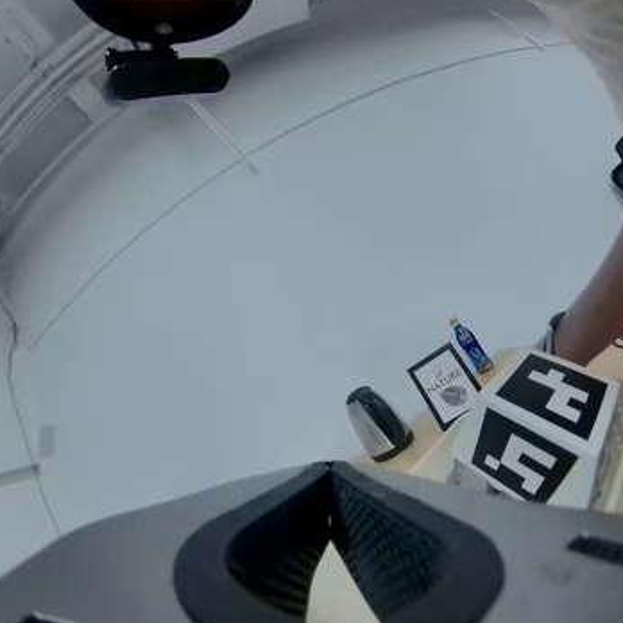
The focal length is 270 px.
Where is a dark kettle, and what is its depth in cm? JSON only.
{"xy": [375, 425], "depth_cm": 74.1}
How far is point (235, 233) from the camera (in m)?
1.065
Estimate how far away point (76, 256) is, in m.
1.128
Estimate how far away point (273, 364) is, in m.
0.995
